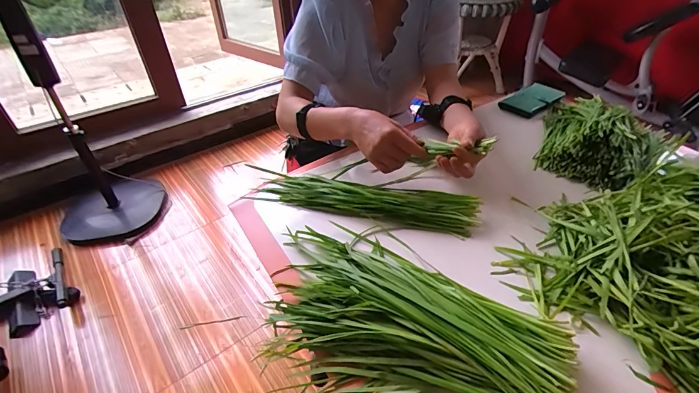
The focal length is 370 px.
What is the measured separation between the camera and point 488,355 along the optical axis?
1.190 ft

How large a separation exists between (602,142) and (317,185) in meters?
0.476

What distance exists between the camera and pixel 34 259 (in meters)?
1.454

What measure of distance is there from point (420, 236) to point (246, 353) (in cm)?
86.3

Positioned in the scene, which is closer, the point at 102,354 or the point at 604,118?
the point at 604,118

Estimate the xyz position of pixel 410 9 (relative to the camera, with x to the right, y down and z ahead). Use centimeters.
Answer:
(14.7, -45.0, 88.5)

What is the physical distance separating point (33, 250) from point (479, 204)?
5.707 ft

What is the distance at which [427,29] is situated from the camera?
0.902 m

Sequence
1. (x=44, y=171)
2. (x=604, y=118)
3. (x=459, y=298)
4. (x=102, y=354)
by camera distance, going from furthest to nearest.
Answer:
(x=44, y=171) > (x=102, y=354) > (x=604, y=118) > (x=459, y=298)

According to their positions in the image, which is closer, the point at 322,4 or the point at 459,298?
the point at 459,298

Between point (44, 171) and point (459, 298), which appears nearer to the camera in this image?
point (459, 298)

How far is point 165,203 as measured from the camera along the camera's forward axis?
1676mm

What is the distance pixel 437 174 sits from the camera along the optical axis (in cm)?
64.0

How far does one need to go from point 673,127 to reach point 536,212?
7.603 ft

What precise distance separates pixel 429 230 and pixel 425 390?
0.231 meters

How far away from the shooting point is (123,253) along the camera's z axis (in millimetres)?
1478

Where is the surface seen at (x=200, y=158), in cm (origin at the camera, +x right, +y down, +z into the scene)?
(-77.6, -19.8, 192.1)

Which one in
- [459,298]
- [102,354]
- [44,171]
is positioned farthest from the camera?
[44,171]

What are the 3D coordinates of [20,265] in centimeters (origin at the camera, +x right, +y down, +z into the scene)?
(-130.7, 27.3, 146.2)

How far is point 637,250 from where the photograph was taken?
43.3 cm

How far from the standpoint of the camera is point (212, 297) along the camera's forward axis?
1.328m

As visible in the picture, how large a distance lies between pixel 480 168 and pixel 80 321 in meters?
1.413

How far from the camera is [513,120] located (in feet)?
2.687
